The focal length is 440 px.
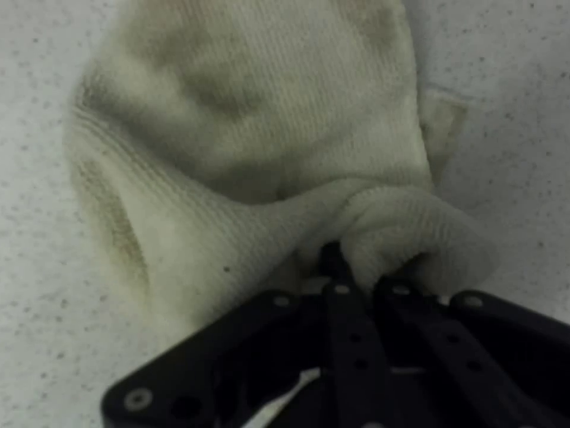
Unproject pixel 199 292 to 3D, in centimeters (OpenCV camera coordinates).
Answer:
(-2.8, 2.6, 14.0)

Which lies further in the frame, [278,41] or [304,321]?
[278,41]

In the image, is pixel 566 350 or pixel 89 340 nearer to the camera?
pixel 566 350

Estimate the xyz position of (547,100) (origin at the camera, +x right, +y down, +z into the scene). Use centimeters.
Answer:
(10.8, -4.7, 18.6)

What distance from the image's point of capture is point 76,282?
15.2 centimetres

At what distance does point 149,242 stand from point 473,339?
0.332 ft

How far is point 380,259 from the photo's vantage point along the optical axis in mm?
142

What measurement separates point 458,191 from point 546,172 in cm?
4.3

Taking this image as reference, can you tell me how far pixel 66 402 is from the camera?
16.0 cm

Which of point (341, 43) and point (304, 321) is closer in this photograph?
point (304, 321)

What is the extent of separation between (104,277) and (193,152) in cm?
5.5

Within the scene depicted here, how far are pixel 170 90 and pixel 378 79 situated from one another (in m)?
0.075

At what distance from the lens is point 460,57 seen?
17.1cm

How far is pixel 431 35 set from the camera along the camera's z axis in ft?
0.545

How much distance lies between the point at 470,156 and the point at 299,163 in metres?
0.072

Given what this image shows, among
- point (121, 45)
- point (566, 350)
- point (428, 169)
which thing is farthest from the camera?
point (428, 169)

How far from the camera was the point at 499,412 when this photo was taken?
0.248ft

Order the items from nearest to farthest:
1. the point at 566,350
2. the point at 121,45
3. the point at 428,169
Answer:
the point at 566,350
the point at 121,45
the point at 428,169

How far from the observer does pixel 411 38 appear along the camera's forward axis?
16.3 centimetres

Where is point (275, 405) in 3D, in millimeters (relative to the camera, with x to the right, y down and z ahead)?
(-3, 52, 118)

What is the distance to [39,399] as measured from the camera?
157 mm

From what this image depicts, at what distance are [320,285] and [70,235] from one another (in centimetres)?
8.8

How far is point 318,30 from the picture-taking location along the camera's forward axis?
0.510 ft
